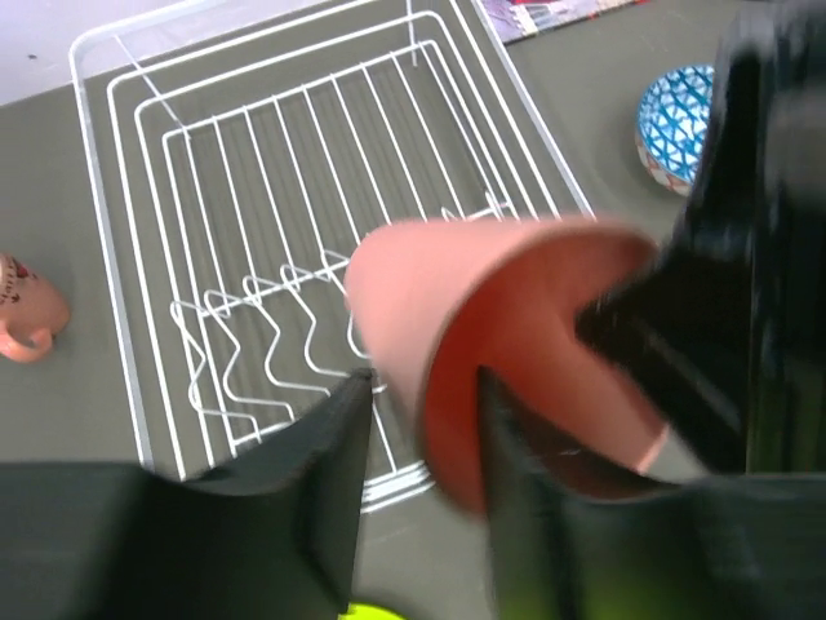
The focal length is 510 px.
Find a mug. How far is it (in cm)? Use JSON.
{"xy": [35, 313], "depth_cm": 39.2}
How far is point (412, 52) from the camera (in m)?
0.500
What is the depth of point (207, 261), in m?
0.441
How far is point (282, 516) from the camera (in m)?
0.060
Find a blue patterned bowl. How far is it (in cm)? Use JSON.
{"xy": [673, 115], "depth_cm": 41.1}
